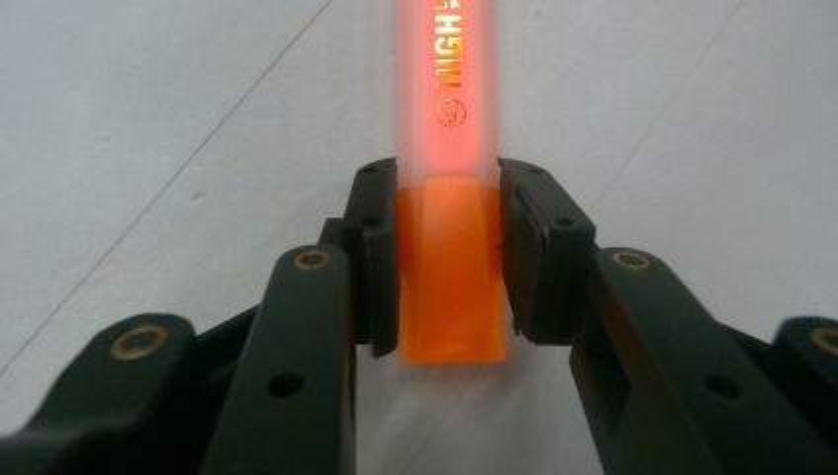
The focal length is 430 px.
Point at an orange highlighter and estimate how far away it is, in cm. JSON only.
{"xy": [451, 305], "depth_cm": 8.4}
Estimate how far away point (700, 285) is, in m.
0.11
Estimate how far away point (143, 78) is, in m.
0.11
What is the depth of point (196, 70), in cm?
11.4
